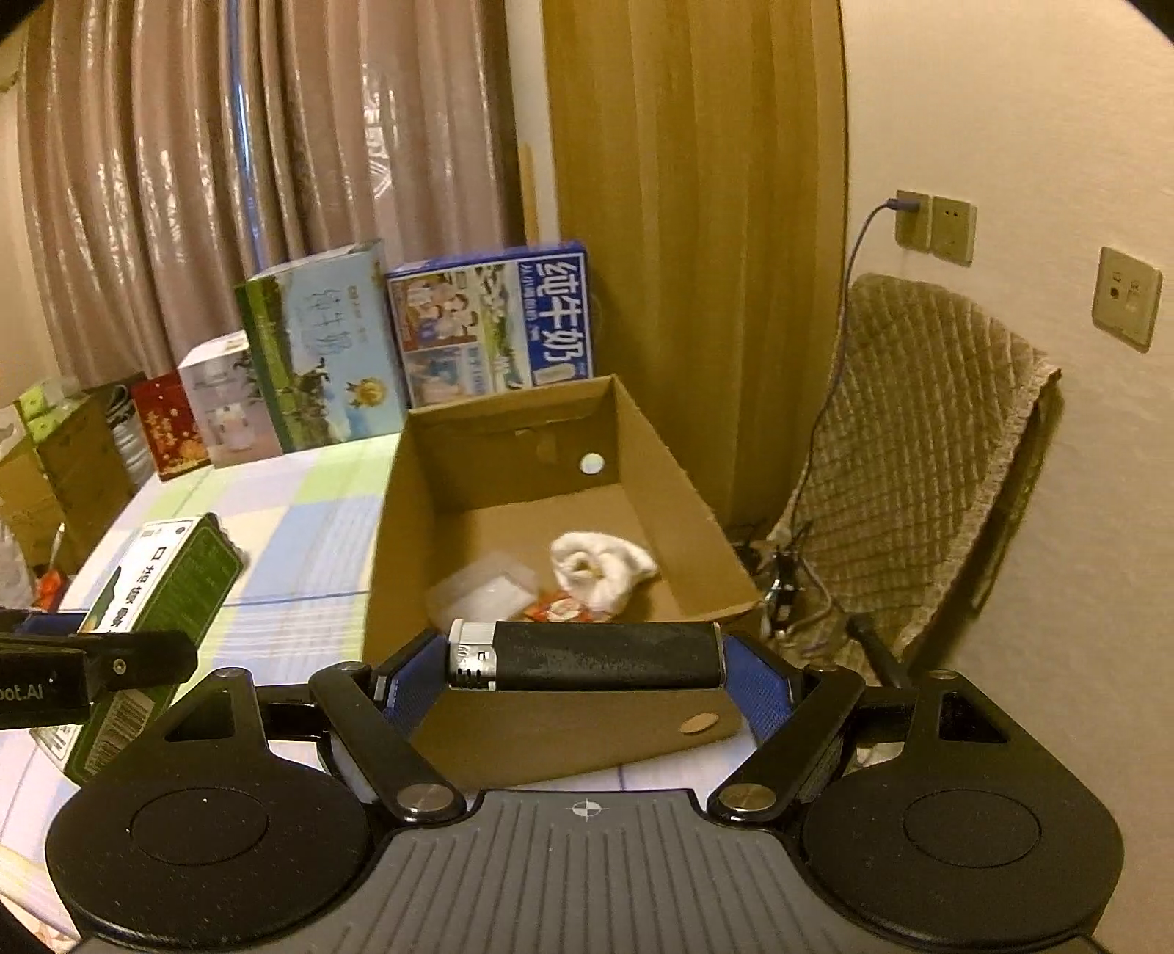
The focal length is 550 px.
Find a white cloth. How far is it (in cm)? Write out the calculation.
Pixel: (596, 568)
Edges: (570, 594), (623, 539)
Size in pixels = sqrt((623 - 570)**2 + (594 - 539)**2) = 76 px
Physical size ~ 6.2 cm
Depth = focal length * physical size / size in pixels = 550 * 6.2 / 76 = 44.9 cm
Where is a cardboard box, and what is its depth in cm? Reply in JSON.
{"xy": [218, 372], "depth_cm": 64.2}
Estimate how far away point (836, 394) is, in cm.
83.8
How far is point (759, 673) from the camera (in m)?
0.11
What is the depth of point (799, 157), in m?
0.71
